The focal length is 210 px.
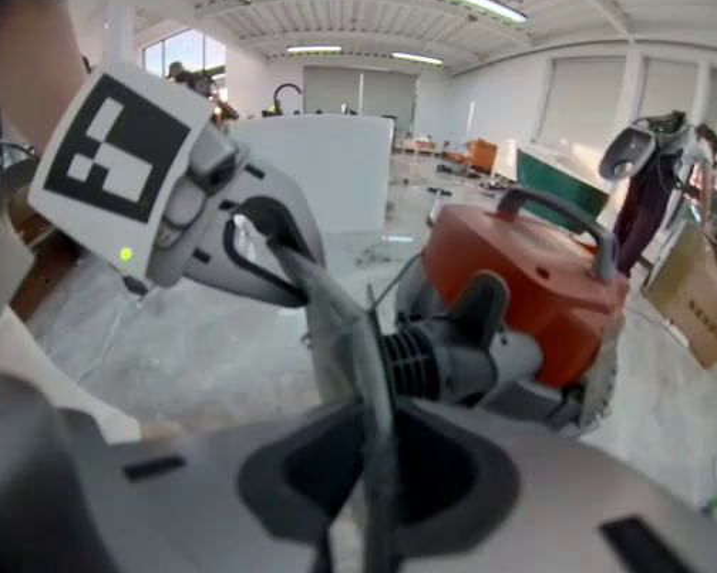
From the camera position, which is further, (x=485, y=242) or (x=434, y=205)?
(x=434, y=205)

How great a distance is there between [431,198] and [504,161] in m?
2.680

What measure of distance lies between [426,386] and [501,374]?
0.176ft

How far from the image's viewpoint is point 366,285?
812mm

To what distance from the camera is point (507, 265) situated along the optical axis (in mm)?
117

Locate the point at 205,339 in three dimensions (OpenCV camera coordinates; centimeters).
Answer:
(-47.9, 15.8, 59.1)

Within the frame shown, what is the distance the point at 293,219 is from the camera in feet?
0.530

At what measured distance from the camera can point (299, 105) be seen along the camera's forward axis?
5434mm

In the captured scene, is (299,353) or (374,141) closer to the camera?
(299,353)

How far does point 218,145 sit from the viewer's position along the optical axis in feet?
0.315

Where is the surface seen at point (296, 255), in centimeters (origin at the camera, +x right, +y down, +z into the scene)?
(-5.3, -2.7, 18.0)

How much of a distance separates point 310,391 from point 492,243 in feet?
1.633

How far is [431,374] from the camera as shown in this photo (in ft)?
0.375

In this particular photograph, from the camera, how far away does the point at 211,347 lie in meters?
0.568

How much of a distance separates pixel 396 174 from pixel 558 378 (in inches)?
116.01

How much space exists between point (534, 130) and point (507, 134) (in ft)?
2.399

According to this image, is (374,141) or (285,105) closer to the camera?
(374,141)

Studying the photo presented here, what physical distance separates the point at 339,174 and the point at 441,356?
1053 millimetres

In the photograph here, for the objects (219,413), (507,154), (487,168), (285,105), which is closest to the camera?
(219,413)

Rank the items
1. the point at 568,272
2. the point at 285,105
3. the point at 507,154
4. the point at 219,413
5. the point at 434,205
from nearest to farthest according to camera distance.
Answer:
1. the point at 568,272
2. the point at 219,413
3. the point at 434,205
4. the point at 507,154
5. the point at 285,105

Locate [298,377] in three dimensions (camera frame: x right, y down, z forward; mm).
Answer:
(-156, 228, 510)

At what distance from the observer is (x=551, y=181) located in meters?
1.482

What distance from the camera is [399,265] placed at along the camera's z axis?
0.916 metres
